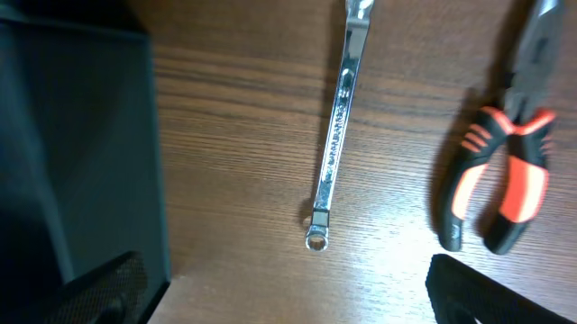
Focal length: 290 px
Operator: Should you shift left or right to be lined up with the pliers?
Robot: right
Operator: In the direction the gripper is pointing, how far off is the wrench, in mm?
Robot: 83
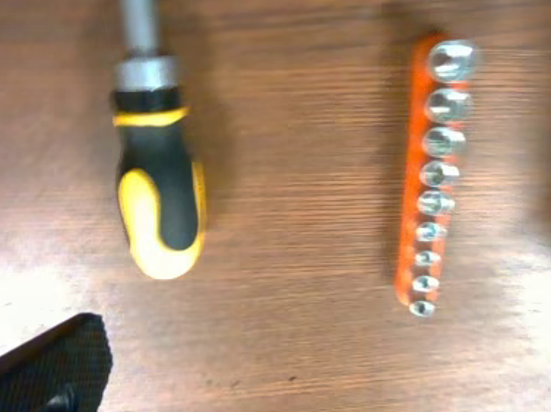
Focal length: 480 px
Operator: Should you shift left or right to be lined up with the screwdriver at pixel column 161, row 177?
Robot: left
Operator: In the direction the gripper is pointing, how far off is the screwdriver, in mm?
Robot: 78
